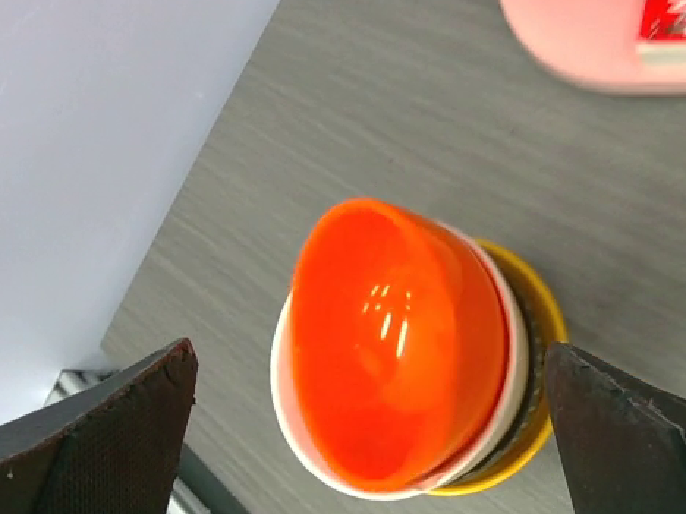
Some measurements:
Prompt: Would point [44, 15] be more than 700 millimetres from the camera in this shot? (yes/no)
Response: No.

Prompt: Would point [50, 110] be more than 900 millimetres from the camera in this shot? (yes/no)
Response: No.

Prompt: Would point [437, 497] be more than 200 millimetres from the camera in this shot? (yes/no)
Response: Yes.

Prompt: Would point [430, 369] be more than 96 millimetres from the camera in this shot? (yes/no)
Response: Yes.

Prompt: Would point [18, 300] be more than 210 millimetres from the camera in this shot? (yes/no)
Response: Yes.

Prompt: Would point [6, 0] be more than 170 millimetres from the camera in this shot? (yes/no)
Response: Yes.

